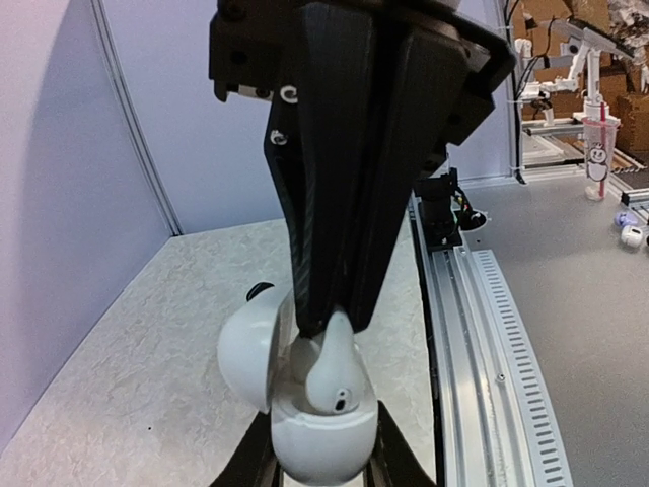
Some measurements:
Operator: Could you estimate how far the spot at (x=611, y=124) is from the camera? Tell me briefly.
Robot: The z-distance from the camera to the spot at (x=611, y=124) is 0.522 m.
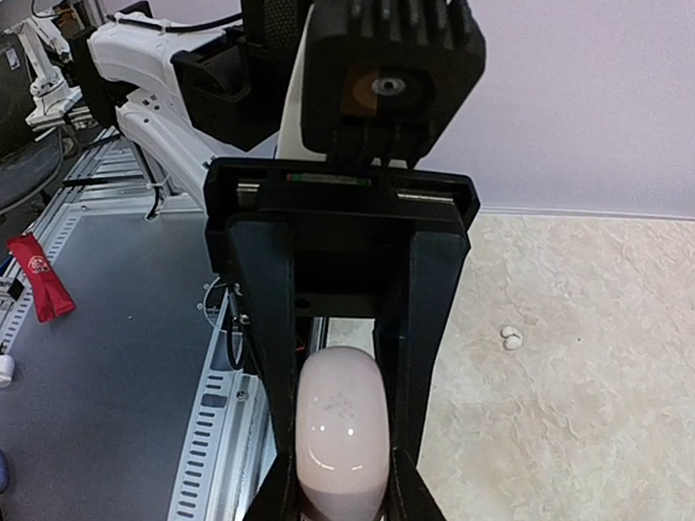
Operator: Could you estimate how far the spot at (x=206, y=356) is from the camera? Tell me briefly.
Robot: The z-distance from the camera to the spot at (x=206, y=356) is 0.445 m.
